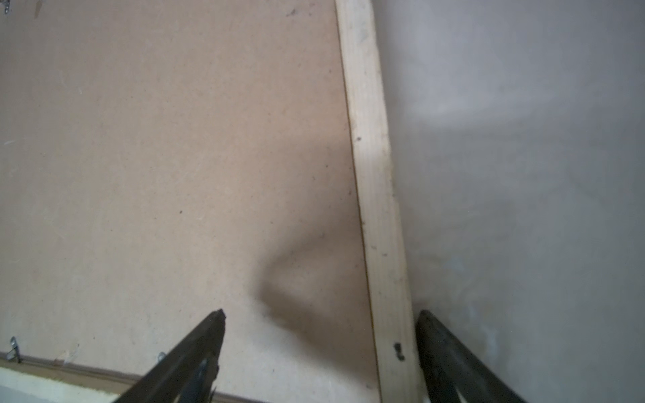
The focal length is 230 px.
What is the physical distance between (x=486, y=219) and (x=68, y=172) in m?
0.269

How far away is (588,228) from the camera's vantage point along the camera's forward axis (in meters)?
0.082

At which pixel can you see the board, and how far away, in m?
[174, 157], 0.135 m

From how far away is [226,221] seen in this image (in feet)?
0.411

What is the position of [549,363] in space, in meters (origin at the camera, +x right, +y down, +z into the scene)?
(0.086, 0.057, 0.084)

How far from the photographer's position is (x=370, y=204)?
86 millimetres

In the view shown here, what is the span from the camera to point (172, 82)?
13.8 centimetres

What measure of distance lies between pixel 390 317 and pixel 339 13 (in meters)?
0.113

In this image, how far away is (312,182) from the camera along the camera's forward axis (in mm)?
110

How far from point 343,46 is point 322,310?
0.112 m

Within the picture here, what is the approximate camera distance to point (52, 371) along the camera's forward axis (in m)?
0.157

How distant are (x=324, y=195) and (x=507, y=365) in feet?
0.319

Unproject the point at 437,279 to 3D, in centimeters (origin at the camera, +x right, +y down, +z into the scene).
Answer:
(5.1, 3.2, 9.7)

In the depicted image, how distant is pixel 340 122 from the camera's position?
105 mm

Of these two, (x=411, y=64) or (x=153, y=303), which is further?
(x=153, y=303)

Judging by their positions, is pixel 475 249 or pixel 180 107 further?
pixel 180 107

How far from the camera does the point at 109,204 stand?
0.153 m
